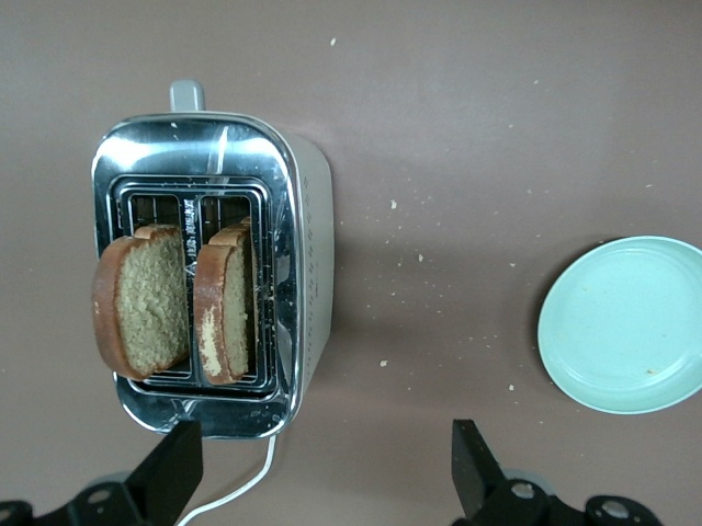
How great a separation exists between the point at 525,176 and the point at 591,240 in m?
0.099

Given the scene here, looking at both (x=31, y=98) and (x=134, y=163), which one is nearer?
(x=134, y=163)

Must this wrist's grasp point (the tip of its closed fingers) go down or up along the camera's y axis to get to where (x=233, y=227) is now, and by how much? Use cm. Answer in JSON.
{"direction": "up", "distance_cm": 9.1}

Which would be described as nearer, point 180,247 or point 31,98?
point 180,247

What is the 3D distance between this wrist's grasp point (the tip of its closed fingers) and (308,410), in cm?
37.6

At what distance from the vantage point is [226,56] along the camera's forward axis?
44.1cm

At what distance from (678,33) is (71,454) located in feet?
2.794

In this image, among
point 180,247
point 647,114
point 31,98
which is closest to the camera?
point 180,247

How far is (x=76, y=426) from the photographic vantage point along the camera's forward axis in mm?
556

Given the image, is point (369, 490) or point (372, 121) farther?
point (369, 490)

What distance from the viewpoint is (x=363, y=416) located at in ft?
1.691

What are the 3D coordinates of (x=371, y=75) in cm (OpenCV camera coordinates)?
(1.7, -19.8, 43.4)

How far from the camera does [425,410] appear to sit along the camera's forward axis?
0.506 m

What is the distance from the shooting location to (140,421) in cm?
33.2

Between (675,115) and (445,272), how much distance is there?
27.2 centimetres

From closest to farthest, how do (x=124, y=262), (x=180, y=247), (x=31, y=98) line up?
1. (x=124, y=262)
2. (x=180, y=247)
3. (x=31, y=98)

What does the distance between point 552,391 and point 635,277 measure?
0.509 ft

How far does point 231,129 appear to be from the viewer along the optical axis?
28.0cm

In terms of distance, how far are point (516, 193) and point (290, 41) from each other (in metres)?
0.282

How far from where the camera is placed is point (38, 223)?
0.498 meters

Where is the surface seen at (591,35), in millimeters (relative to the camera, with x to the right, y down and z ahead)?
(230, -226, 409)

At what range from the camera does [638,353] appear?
1.515ft

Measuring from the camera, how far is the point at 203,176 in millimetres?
286

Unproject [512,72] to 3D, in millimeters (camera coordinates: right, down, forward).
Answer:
(158, -195, 422)

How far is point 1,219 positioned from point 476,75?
1.851ft

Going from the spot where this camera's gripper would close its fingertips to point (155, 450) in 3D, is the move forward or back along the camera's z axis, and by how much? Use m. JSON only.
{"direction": "back", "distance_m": 0.037}

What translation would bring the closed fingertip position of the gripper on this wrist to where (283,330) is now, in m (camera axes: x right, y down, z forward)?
(-0.041, -0.017, 0.145)
